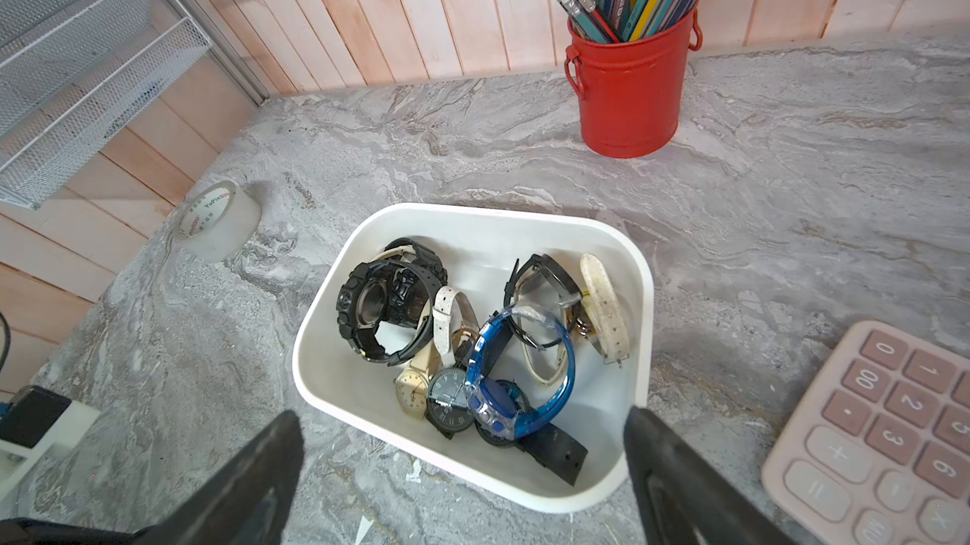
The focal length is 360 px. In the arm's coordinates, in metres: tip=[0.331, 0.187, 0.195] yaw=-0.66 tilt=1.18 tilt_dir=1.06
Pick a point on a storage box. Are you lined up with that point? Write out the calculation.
Storage box: pixel (479, 239)
Going straight down, the gripper lands at: (548, 486)
Offset right in the picture: about -0.042 m
Offset up in the picture: about 0.173 m
Picture right, in the arm's axes = (cos(yaw), sin(yaw)) = (cos(-0.66), sin(-0.66)) = (0.790, -0.613)
Picture up, in the arm's axes = (-sin(yaw), cos(yaw)) = (0.613, 0.790)
Move = offset right * picture right + offset up * picture up = -0.042 * (0.790, -0.613) + 0.173 * (0.613, 0.790) = (0.073, 0.162) m
New position = tip + move = (0.331, 0.187) + (0.073, 0.162) = (0.404, 0.349) m
Distance to move = sqrt(0.073^2 + 0.162^2) = 0.178 m
Lined up (within 0.02 m)? 0.178 >= 0.02, so no
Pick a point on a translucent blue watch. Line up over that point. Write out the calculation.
Translucent blue watch: pixel (490, 403)
Going straight down, the gripper lands at: (548, 486)
Offset right in the picture: about -0.034 m
Offset up in the picture: about 0.044 m
Picture right, in the arm's axes = (cos(yaw), sin(yaw)) = (cos(-0.66), sin(-0.66)) = (0.790, -0.613)
Picture up, in the arm's axes = (-sin(yaw), cos(yaw)) = (0.613, 0.790)
Move = offset right * picture right + offset up * picture up = -0.034 * (0.790, -0.613) + 0.044 * (0.613, 0.790) = (0.000, 0.056) m
New position = tip + move = (0.331, 0.187) + (0.000, 0.056) = (0.331, 0.243) m
Distance to move = sqrt(0.000^2 + 0.056^2) = 0.056 m
Lined up before moving (within 0.02 m)? 0.056 >= 0.02, so no
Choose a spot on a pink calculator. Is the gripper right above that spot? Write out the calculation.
Pink calculator: pixel (884, 466)
Going straight down, the gripper lands at: (548, 486)
Offset right in the picture: about 0.160 m
Offset up in the picture: about 0.009 m
Picture right, in the arm's axes = (cos(yaw), sin(yaw)) = (cos(-0.66), sin(-0.66)) = (0.790, -0.613)
Picture up, in the arm's axes = (-sin(yaw), cos(yaw)) = (0.613, 0.790)
Move = offset right * picture right + offset up * picture up = 0.160 * (0.790, -0.613) + 0.009 * (0.613, 0.790) = (0.132, -0.091) m
New position = tip + move = (0.331, 0.187) + (0.132, -0.091) = (0.463, 0.096) m
Distance to move = sqrt(0.132^2 + (-0.091)^2) = 0.160 m
Lined up (within 0.02 m)? 0.160 >= 0.02, so no
